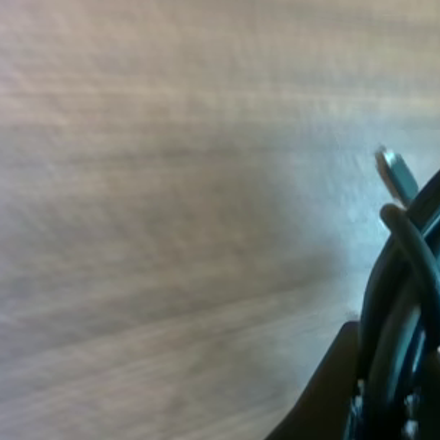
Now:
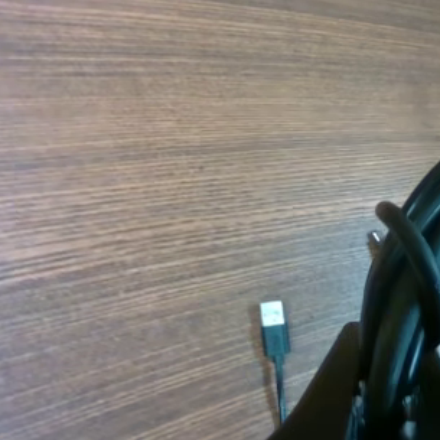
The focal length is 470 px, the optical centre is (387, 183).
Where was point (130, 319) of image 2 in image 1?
[66, 201]
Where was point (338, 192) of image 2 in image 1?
[348, 81]
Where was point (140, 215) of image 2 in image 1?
[88, 65]
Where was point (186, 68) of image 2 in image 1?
out of view
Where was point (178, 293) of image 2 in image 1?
[134, 176]
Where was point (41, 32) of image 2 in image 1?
out of view
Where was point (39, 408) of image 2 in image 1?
out of view
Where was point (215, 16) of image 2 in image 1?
out of view
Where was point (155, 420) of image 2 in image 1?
[94, 330]
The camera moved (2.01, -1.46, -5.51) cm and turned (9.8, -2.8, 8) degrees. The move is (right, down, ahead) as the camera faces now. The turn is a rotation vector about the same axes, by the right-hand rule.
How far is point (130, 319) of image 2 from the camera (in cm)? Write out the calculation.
Same point in image 1: (66, 201)
Lens distortion: small
With the camera's turn undone = (66, 201) rotated by (-9.8, 2.8, -8) degrees = (101, 324)
Parallax in x = 101 - 130 = -29 px
Pixels from centre = 101 - 387 = -286 px
Depth = (focal length * move right - pixels from centre * move ahead) / parallax = (470 * 2.01 - (-286) * (-5.51)) / (-29) = (944.7 - 1575.86) / (-29) = -631.16 / (-29) = 21.8 cm
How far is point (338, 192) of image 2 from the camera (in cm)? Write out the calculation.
Same point in image 1: (348, 81)
Lens distortion: small
With the camera's turn undone = (348, 81) rotated by (-9.8, 2.8, -8) degrees = (364, 168)
Parallax in x = 364 - 338 = 26 px
Pixels from centre = 364 - 387 = -23 px
Depth = (focal length * move right - pixels from centre * move ahead) / parallax = (470 * 2.01 - (-23) * (-5.51)) / 26 = (944.7 - 126.73) / 26 = 817.97 / 26 = 31.5 cm
